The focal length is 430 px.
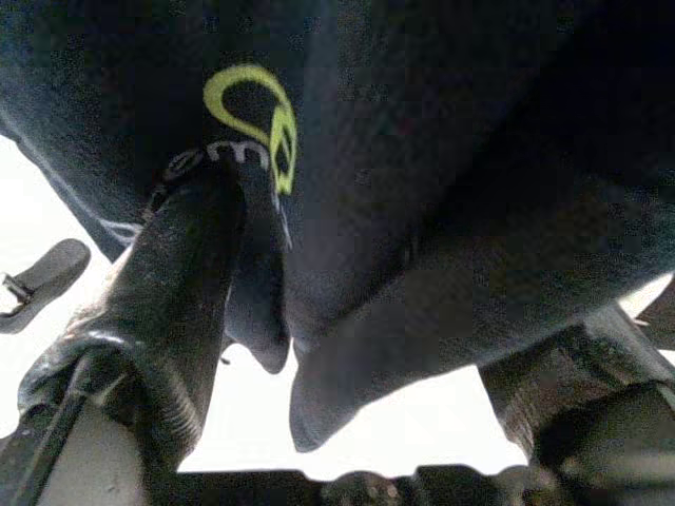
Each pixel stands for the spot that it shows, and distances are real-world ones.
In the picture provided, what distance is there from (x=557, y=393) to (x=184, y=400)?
55mm

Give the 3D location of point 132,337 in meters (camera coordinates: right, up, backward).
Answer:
(-0.026, -0.012, -0.054)

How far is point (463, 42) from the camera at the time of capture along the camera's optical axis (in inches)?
2.03

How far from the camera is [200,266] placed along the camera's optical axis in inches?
2.52

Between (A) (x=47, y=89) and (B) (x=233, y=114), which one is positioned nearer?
(A) (x=47, y=89)

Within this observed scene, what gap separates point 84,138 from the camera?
0.07m

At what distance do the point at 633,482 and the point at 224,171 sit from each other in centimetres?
8.6

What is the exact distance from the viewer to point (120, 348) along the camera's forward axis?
5.4 centimetres

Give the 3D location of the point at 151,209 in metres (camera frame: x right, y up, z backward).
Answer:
(-0.036, 0.007, -0.082)

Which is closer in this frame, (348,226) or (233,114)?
(348,226)

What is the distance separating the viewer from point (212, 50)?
70mm

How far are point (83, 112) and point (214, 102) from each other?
0.071 ft

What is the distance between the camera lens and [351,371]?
0.08m

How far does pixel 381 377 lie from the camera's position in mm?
70

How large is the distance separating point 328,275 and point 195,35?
43 millimetres

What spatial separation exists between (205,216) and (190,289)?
14 millimetres

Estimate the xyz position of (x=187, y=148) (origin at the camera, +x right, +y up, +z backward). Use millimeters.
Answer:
(-28, 19, -80)

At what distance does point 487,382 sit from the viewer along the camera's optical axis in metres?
0.07

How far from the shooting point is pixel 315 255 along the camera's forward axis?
0.216 feet

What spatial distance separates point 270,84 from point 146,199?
0.03 m
